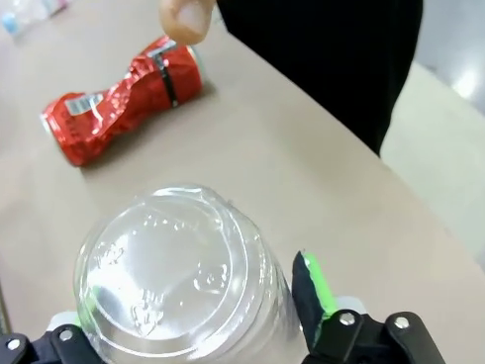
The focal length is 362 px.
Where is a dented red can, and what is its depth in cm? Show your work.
Position in the image: (123, 103)
Opposite edges: (56, 141), (195, 54)
Apparent size = sqrt((195 - 56)**2 + (141 - 54)**2) = 164 px
Real size ~ 11.7 cm
Distance from the camera = focal length * real size / apparent size = 362 * 11.7 / 164 = 25.8 cm
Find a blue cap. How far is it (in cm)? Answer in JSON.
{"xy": [9, 23], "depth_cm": 45.1}
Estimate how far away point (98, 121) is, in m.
0.248
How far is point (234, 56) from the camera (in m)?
0.301
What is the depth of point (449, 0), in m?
1.533
